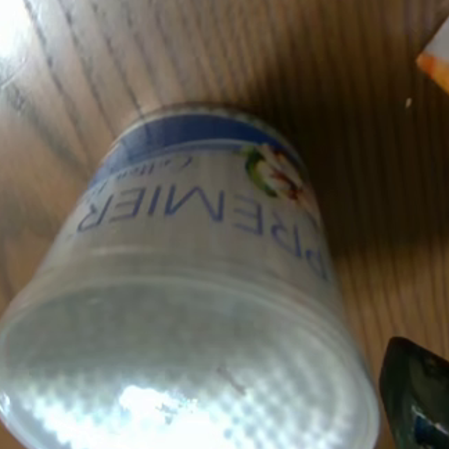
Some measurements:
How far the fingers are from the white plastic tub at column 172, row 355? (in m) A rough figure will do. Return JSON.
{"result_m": 0.02}
